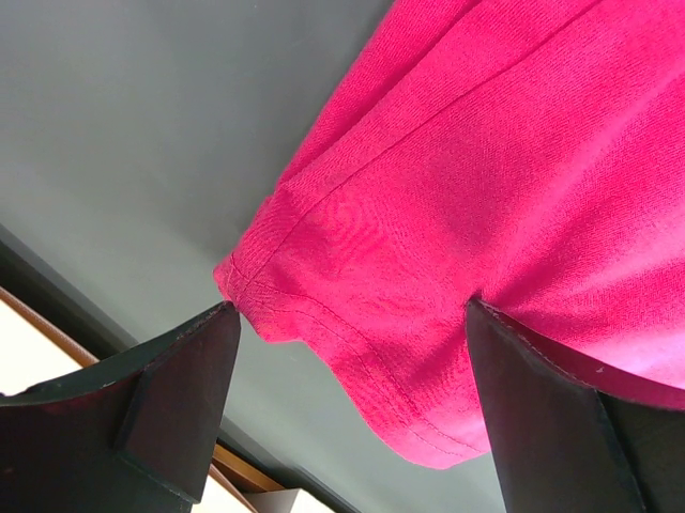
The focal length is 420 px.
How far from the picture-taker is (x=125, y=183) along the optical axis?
0.500ft

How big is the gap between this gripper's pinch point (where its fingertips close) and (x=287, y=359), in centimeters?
6.6

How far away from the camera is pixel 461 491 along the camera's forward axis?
0.25m

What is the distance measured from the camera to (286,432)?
0.821 ft

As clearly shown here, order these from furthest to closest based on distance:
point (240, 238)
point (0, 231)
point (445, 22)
point (0, 231)
point (240, 238)
point (445, 22)

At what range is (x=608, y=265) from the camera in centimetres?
11.5

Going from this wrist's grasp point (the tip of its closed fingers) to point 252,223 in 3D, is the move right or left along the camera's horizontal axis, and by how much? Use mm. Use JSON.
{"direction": "left", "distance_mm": 33}

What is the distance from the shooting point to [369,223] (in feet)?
0.41

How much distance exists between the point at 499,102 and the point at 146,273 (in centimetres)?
15.7

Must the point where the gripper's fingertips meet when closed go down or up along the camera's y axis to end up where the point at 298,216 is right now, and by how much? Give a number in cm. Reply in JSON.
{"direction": "up", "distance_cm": 3.2}

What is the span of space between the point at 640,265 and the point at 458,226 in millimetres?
51

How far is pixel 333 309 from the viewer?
150 millimetres

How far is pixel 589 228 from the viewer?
113 millimetres

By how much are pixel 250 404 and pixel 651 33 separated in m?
0.23

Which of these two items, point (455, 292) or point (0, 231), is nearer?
point (455, 292)

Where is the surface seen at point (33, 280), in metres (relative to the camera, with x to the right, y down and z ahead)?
(-0.158, 0.012, 0.208)

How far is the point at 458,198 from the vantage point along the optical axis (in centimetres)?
11.7

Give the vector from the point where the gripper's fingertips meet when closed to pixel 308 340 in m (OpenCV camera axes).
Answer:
(-0.016, 0.013, 0.010)

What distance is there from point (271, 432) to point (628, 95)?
243 millimetres

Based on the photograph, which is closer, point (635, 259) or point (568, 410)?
point (568, 410)

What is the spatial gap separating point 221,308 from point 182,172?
0.05m

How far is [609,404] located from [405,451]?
0.12 meters

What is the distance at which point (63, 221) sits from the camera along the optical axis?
175 mm

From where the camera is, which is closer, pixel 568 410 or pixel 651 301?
pixel 568 410

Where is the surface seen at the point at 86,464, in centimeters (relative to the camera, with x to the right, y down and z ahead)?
(-4.1, 3.3, 6.5)

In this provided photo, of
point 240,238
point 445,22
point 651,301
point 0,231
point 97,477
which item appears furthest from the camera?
point 0,231

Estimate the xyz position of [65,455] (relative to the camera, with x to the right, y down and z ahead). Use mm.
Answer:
(-42, 29, 61)
